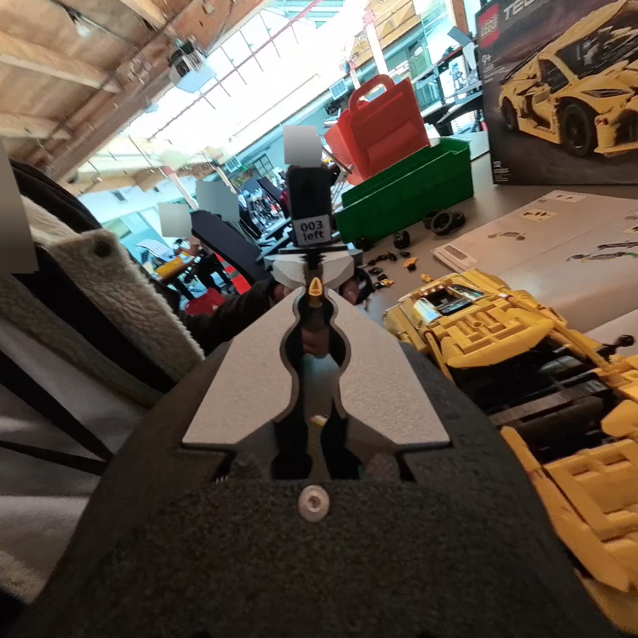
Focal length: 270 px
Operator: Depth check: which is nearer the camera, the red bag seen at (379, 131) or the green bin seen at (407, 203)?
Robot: That would be the green bin.
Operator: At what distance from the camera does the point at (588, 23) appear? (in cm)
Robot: That's 29.6 cm.
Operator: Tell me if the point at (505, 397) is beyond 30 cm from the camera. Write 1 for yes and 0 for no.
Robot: 0
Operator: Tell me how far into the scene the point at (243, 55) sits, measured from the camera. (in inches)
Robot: 184.0 in from the camera.
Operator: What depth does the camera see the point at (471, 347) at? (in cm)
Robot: Roughly 18.5 cm.
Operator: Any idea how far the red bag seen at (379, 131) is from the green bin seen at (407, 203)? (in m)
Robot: 0.603 m or so.
